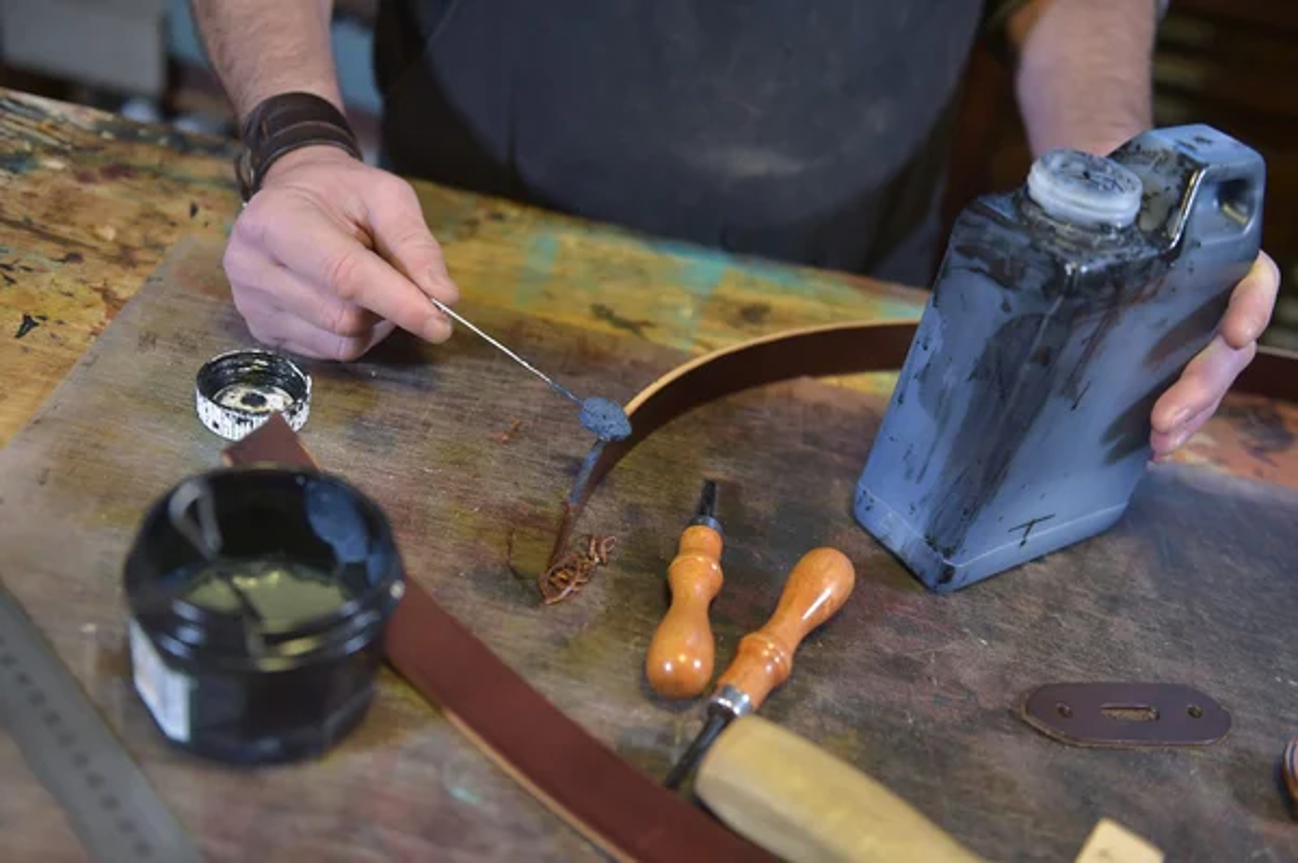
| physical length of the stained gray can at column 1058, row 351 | 231 millimetres |
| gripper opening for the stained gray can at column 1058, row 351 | 111 millimetres |
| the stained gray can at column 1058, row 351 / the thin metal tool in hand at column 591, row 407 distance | 217 millimetres |
